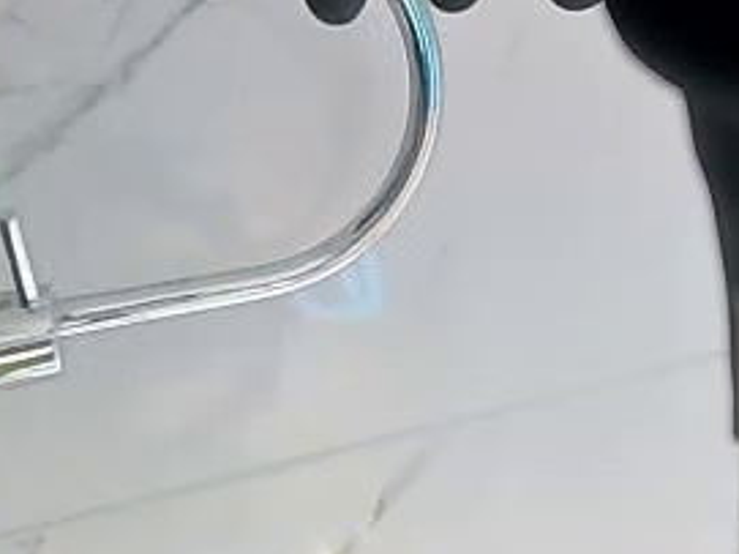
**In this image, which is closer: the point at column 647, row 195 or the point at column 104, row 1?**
The point at column 104, row 1.

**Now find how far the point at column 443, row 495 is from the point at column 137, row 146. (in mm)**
About 307 mm.

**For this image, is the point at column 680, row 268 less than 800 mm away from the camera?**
Yes.

